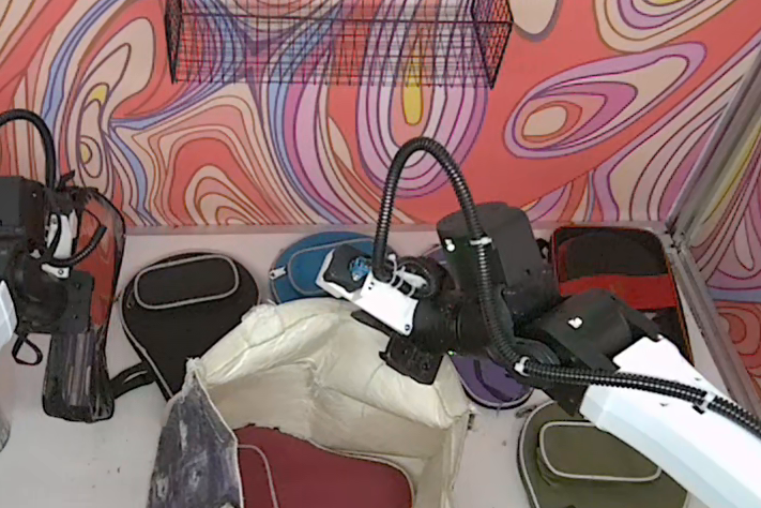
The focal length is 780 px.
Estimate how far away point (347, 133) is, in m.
1.141
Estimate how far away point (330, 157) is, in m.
1.172
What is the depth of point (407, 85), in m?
1.083
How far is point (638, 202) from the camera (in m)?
1.239
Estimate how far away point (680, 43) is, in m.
1.025
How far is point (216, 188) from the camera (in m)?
1.205
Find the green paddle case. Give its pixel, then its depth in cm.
(600, 507), 91.9 cm
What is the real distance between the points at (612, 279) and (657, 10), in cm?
35.5
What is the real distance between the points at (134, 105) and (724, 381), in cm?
88.8
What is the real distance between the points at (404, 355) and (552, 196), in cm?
66.8
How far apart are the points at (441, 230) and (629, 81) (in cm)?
65.6
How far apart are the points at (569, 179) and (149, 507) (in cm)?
79.1
